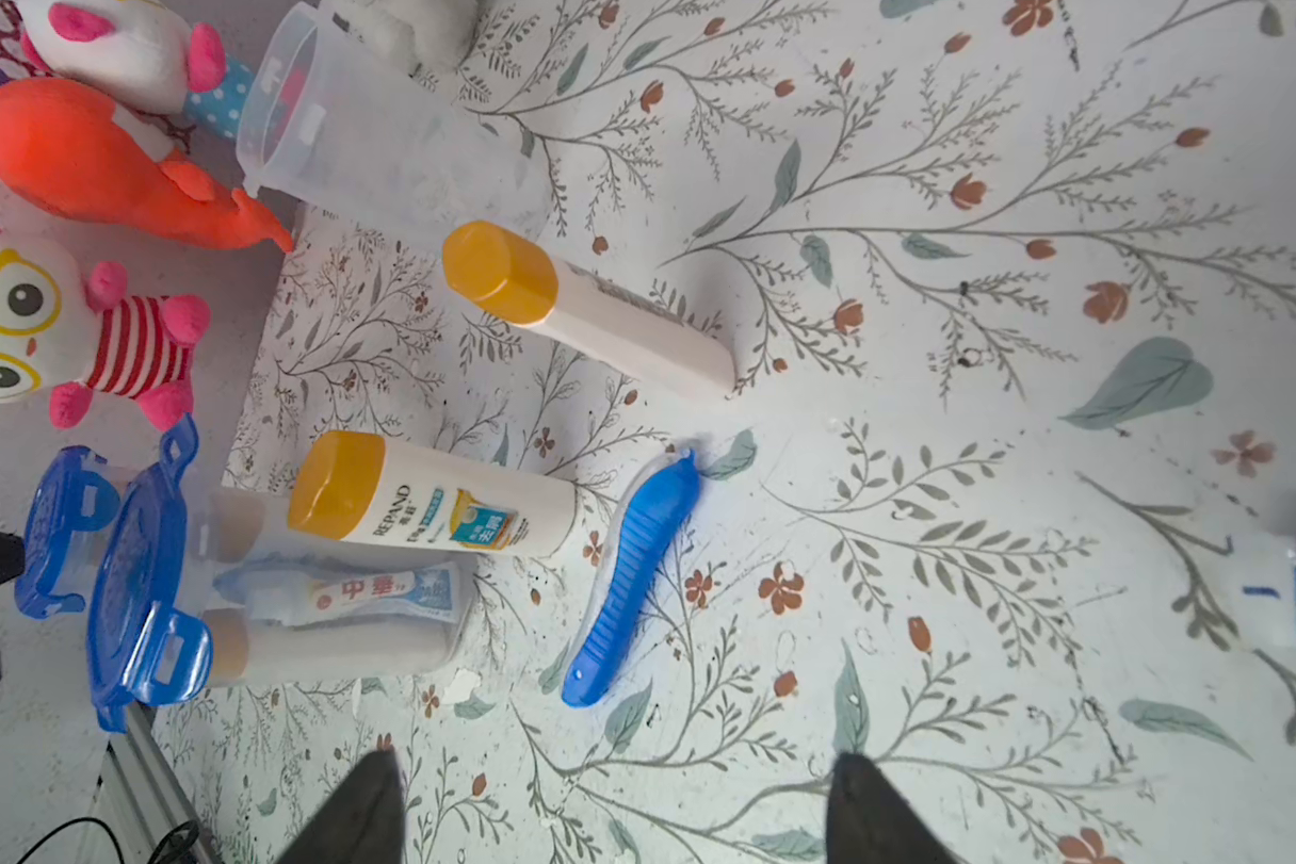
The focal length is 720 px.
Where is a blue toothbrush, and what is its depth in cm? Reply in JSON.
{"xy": [661, 499], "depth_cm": 28.0}
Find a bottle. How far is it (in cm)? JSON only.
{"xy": [505, 273], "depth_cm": 20.6}
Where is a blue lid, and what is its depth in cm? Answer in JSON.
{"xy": [71, 499], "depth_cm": 39.9}
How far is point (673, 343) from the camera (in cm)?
25.9
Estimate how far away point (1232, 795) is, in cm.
16.7
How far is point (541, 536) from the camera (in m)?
0.321
